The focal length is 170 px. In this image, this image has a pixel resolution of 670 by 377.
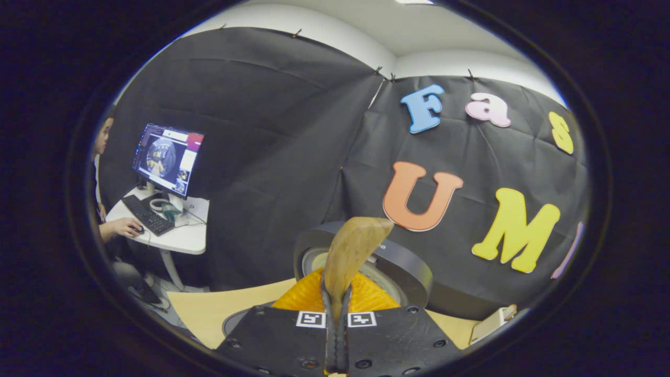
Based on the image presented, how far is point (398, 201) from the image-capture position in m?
0.721

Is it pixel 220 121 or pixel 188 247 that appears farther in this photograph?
pixel 220 121

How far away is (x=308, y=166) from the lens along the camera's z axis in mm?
893

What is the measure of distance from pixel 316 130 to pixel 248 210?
65.7 cm

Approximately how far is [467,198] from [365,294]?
2.151 feet

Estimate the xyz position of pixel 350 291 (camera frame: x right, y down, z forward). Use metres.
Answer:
(0.012, 0.065, 0.100)

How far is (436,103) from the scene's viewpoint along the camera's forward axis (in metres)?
0.631

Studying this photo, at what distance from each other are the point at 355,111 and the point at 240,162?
29.24 inches

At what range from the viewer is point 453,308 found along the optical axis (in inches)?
16.96

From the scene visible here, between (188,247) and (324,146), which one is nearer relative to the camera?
(188,247)

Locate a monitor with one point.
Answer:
(167,157)

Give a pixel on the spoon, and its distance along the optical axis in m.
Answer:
(353, 251), 0.101 m

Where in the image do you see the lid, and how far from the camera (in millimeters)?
(398, 267), 145 millimeters

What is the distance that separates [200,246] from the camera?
547 mm

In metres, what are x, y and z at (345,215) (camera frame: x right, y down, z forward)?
(0.069, 0.069, 0.912)

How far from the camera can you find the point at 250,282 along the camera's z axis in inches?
39.60

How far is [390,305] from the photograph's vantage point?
3.19 inches

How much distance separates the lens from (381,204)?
0.774 meters

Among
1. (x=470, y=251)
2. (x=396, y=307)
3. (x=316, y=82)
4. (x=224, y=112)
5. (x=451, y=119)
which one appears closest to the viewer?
(x=396, y=307)

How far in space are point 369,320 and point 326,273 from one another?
4.8 centimetres
